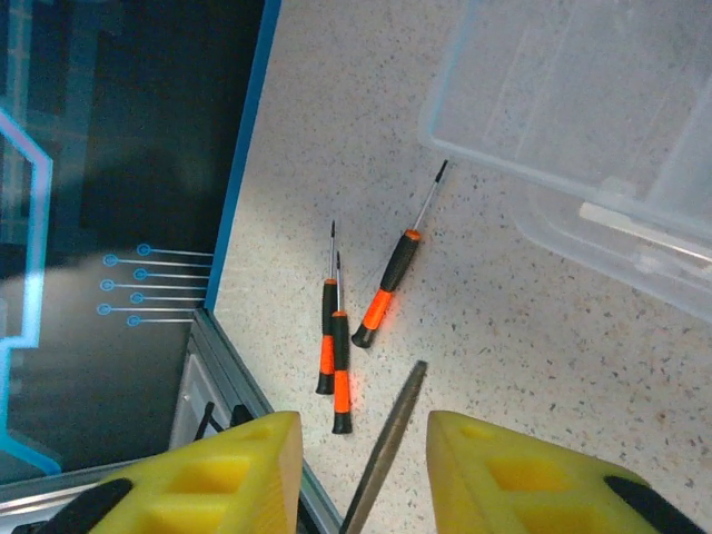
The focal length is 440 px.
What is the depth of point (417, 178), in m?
0.300
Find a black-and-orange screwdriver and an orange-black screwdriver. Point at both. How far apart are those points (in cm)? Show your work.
Black-and-orange screwdriver: pixel (339, 322), depth ≈ 34.8 cm
Orange-black screwdriver: pixel (325, 388), depth ≈ 35.2 cm
Gap in the image plane ≈ 5.6 cm
Depth gap = 35.2 − 34.8 = 0.4 cm
Total distance = √(gap in the image plane² + depth gap²) = √(5.6² + 0.4²) = 5.6 cm
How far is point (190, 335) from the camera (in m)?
0.677
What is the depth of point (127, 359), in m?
0.640
